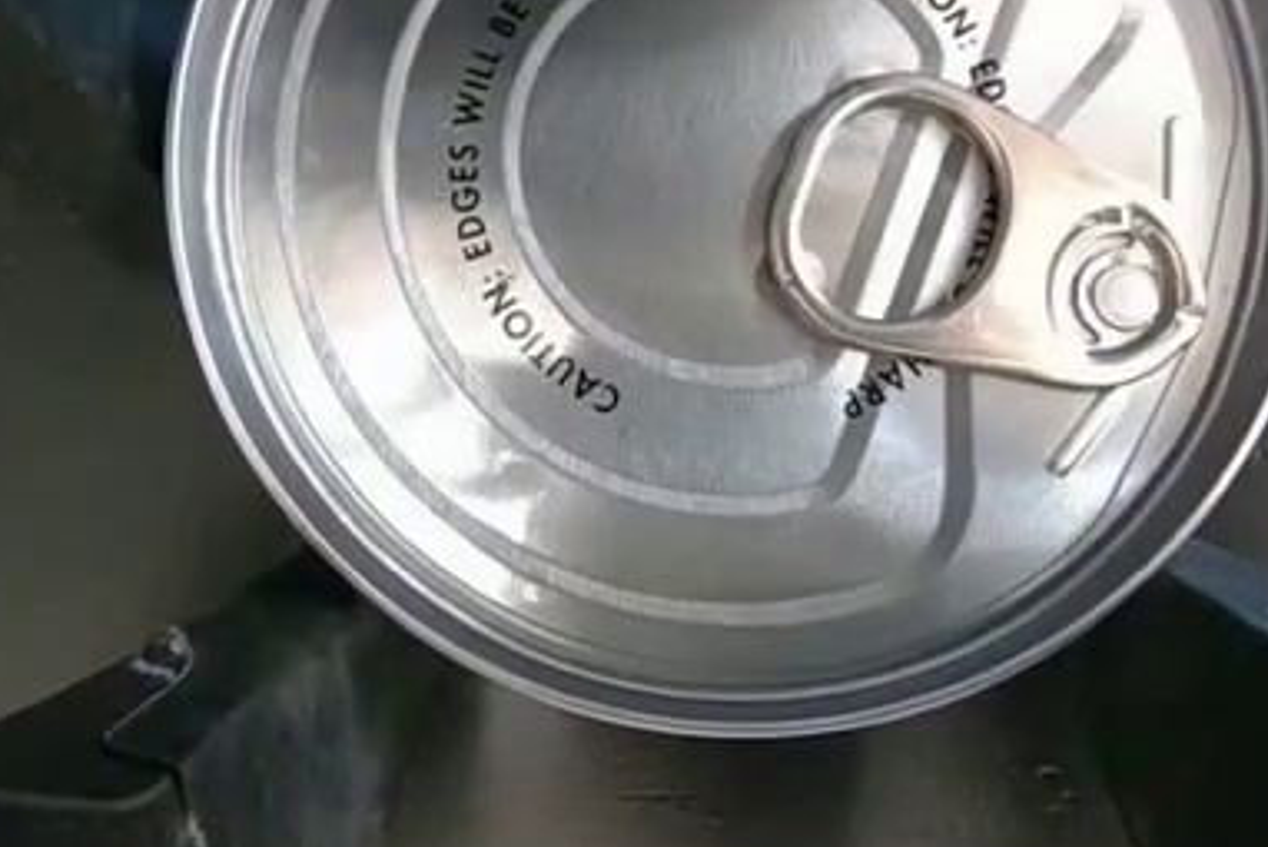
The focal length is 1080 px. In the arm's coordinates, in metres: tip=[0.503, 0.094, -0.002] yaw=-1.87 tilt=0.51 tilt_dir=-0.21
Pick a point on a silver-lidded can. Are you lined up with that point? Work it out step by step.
Silver-lidded can: pixel (645, 410)
Spot straight below the gripper: (774, 553)
Error right in the picture ≈ -0.012 m
Error up in the picture ≈ 0.011 m
Picture right, in the arm's axes = (cos(yaw), sin(yaw)) = (cos(-1.87), sin(-1.87)) = (-0.295, -0.956)
Picture up, in the arm's axes = (-sin(yaw), cos(yaw)) = (0.956, -0.295)
Move = error right · picture right + error up · picture up = -0.012 · (-0.295, -0.956) + 0.011 · (0.956, -0.295) = (0.014, 0.008) m
Target = tip + move = (0.503, 0.094) + (0.014, 0.008) = (0.517, 0.102) m
Distance to move = √(0.014² + 0.008²) = 0.016 m
Lined up (within 0.02 m)? 0.016 < 0.02, so yes
